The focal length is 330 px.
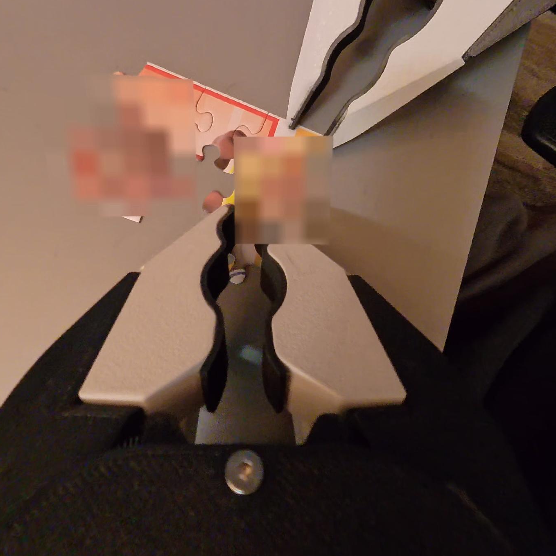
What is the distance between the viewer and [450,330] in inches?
8.96

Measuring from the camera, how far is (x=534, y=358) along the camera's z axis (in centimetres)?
19.1

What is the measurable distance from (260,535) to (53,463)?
0.117ft

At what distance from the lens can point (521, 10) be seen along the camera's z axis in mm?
112

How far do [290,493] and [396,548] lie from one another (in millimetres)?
14

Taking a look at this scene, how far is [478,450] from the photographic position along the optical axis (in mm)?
63

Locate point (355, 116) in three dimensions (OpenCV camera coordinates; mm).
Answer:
(33, -72, 142)

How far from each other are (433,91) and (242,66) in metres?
0.106

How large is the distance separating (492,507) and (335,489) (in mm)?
24

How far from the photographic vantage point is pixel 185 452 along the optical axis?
0.178 feet

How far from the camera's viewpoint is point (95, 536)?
4.5 cm

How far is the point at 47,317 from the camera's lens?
13.0 cm

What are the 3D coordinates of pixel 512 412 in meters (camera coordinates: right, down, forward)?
(0.111, 0.062, 0.178)

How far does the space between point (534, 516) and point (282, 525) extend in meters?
0.038

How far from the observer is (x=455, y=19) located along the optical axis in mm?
117

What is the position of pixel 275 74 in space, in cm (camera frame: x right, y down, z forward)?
(-0.3, -10.9, 16.4)

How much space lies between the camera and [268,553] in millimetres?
46
